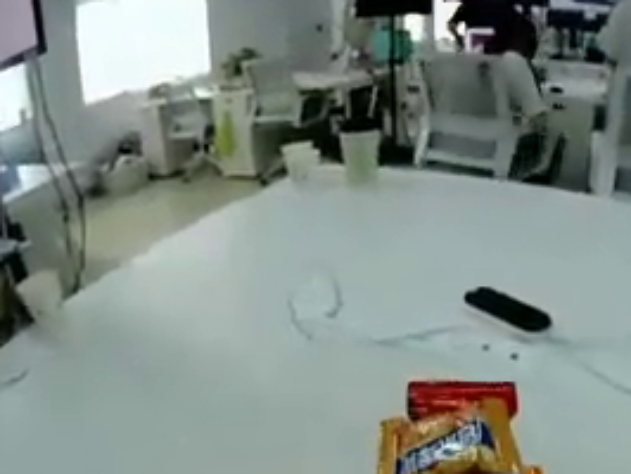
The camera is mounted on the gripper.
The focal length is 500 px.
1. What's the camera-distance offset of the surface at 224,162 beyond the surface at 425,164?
About 1.96 m.
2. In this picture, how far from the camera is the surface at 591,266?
About 0.64 m.
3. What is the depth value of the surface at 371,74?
About 3.97 m.
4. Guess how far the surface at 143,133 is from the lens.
About 4.65 m.
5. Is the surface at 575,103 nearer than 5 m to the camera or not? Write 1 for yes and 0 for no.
1
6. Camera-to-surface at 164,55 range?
About 4.96 m.
